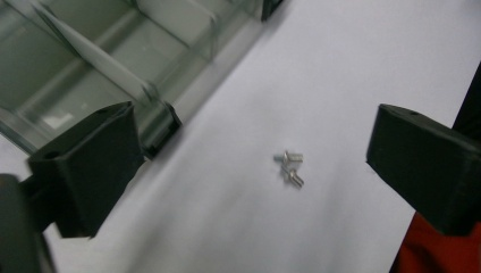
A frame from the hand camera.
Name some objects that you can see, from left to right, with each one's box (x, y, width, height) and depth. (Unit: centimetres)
1. small silver screw: [275, 150, 28, 15]; 14.9 cm
2. small silver screw: [281, 165, 23, 23]; 14.8 cm

